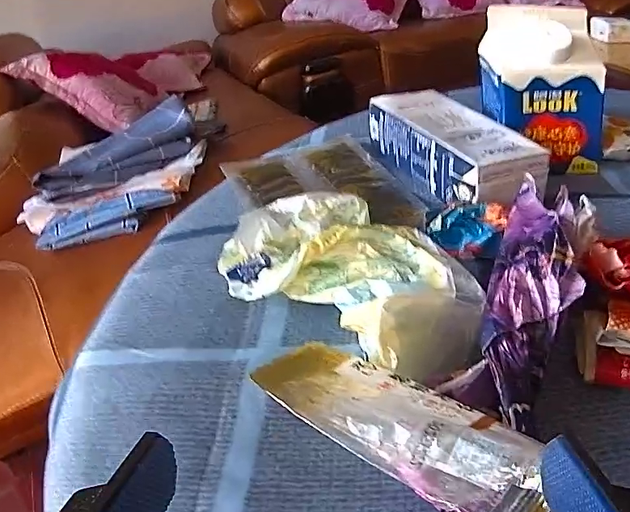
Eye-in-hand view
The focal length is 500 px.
The additional distance from the camera to point (201, 32), beyond point (467, 402), is 217cm.
